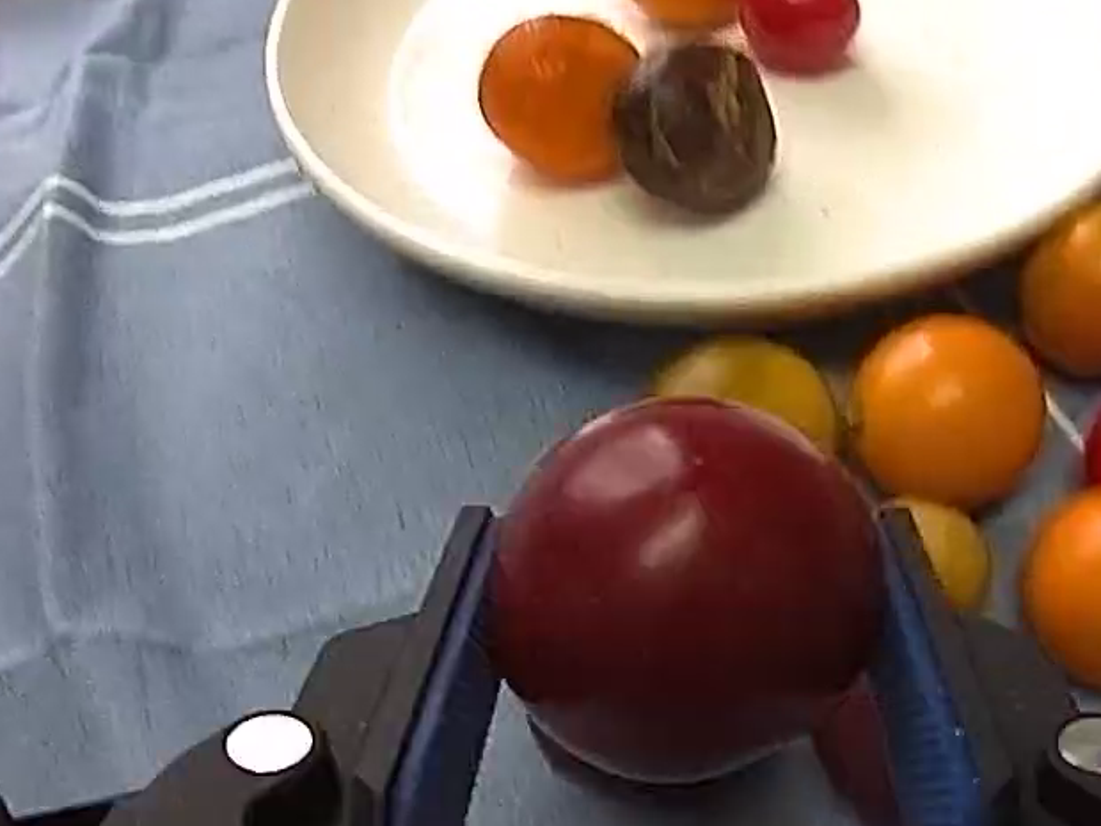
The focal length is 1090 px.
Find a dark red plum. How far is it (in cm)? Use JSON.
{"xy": [686, 585], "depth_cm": 9.6}
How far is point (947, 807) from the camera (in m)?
0.075
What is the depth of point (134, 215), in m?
0.288
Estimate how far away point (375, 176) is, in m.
0.264
